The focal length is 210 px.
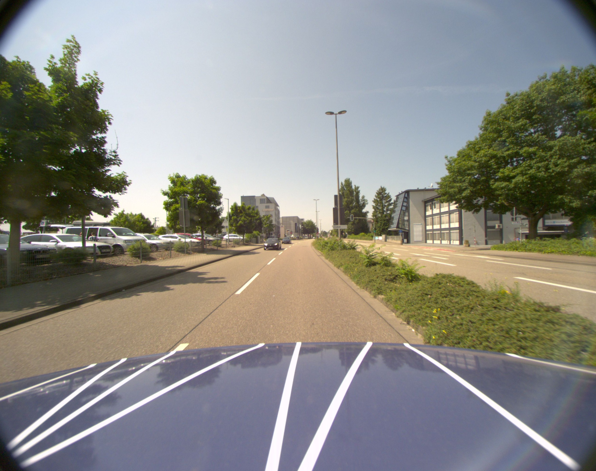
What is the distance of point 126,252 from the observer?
43.8 ft

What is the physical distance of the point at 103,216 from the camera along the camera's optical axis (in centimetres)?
931

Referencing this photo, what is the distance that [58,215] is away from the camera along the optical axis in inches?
291

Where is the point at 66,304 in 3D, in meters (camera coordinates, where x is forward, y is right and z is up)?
(5.10, -5.66, -1.63)

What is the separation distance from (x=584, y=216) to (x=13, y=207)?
3287 cm

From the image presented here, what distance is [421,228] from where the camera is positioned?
52.7 metres

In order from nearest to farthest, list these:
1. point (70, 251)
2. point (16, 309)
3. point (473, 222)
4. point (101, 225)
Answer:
point (16, 309) → point (70, 251) → point (101, 225) → point (473, 222)

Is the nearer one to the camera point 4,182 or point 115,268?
point 4,182

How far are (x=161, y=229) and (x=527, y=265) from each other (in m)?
88.3

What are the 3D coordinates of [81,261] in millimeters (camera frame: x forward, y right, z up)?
(8887, -9241, -1007)

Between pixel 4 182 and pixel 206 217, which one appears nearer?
pixel 4 182

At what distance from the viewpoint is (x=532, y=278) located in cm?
779

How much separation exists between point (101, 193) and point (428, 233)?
2339 inches

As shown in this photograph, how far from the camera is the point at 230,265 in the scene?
39.8 ft

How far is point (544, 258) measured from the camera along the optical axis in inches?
515

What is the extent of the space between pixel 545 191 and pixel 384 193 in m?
51.1

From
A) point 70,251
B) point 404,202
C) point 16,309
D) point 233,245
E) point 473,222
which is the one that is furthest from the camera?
point 404,202

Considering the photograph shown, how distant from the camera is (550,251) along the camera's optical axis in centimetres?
1475

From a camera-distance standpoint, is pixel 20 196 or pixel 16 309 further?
pixel 20 196

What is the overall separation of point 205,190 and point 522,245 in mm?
26877

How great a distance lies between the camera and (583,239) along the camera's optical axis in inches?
683

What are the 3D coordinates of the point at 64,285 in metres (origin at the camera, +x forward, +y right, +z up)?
(6.88, -7.71, -1.56)

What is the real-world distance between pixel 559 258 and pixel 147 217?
245ft
